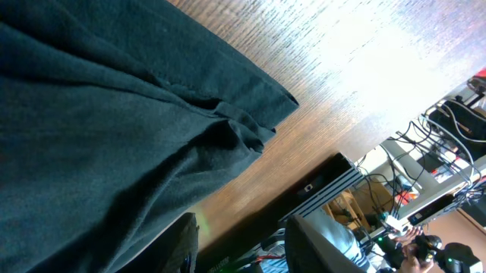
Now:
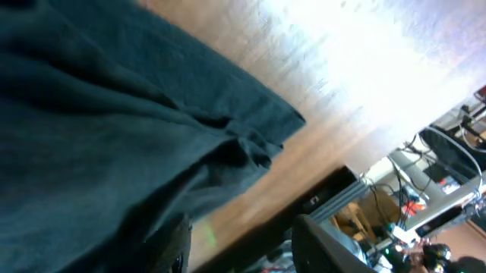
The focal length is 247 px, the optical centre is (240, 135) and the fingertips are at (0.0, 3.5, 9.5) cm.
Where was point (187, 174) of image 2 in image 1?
[175, 158]
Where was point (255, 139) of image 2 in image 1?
[246, 122]
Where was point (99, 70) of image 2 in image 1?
[69, 39]
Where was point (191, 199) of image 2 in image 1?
[181, 185]
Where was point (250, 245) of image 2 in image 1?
[244, 233]
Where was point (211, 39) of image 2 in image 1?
[196, 12]
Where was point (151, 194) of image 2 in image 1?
[139, 179]
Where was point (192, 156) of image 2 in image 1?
[180, 138]
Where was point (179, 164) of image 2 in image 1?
[167, 147]
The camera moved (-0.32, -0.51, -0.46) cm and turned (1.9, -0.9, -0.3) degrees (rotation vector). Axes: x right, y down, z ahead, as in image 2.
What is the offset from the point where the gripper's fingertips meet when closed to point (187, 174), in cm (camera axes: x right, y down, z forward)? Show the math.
In image 1: (175, 158)
Lens distortion: small
With the camera's turn undone = (175, 158) rotated by (-1.9, 0.9, 0.3) degrees = (179, 166)
Parallax in x = 179 - 187 = -8 px, too small to triangulate
Depth ≈ 13.1 cm
Right of the camera = (x - centre x) · depth / focal length = (187 - 240) · 13.1 / 247 = -2.8 cm
Down from the camera = (y - centre y) · depth / focal length = (174 - 135) · 13.1 / 247 = 2.1 cm
Offset = (right, down, depth) - fingertips = (-2.8, 2.1, 13.1) - (0.0, 3.5, 9.5) = (-2.8, -1.4, 3.6) cm
Between the fingers? no
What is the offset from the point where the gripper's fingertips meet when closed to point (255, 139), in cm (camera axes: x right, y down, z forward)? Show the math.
In image 1: (246, 122)
Lens distortion: small
With the camera's turn undone = (246, 122) rotated by (-1.9, 0.9, 0.3) degrees = (250, 130)
Parallax in y = 130 - 139 = -9 px, too small to triangulate
Depth ≈ 14.7 cm
Right of the camera = (x - centre x) · depth / focal length = (255 - 240) · 14.7 / 247 = 0.9 cm
Down from the camera = (y - centre y) · depth / focal length = (139 - 135) · 14.7 / 247 = 0.2 cm
Offset = (right, down, depth) - fingertips = (0.9, 0.2, 14.7) - (0.0, 3.5, 9.5) = (0.9, -3.3, 5.2) cm
Between the fingers? no
